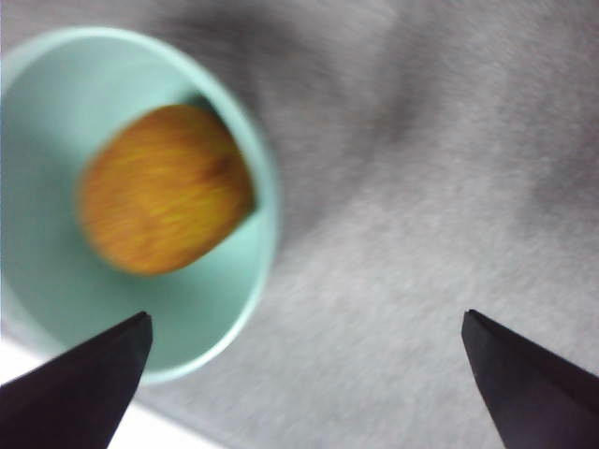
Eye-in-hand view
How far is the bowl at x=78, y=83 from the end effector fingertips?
12.2 cm

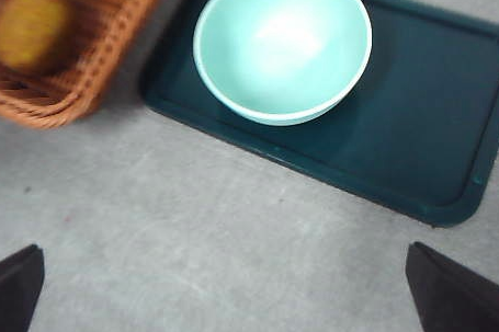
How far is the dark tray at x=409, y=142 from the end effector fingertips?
26.5 cm

